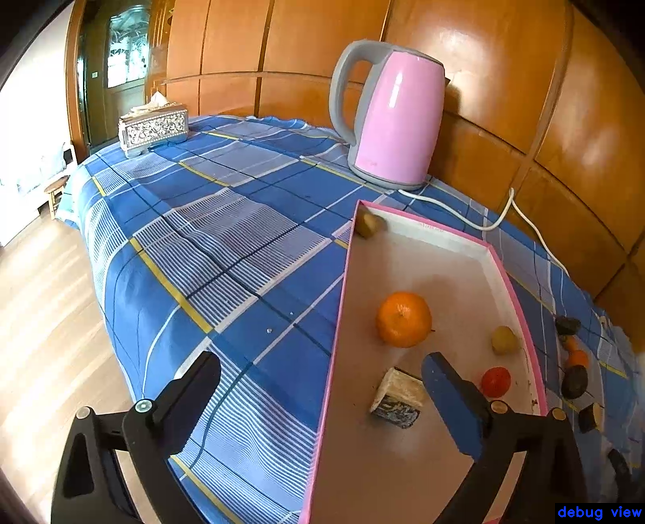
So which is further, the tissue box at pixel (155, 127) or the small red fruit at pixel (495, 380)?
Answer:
tissue box
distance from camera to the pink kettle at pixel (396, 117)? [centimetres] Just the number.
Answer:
29.8
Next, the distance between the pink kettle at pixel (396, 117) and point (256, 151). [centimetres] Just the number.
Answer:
27.1
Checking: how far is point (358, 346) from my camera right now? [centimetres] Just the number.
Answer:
17.5
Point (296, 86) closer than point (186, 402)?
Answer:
Nope.
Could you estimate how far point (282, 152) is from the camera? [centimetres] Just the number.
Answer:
43.0
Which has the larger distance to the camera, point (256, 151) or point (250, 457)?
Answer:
point (256, 151)
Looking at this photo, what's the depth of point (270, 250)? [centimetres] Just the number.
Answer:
23.4
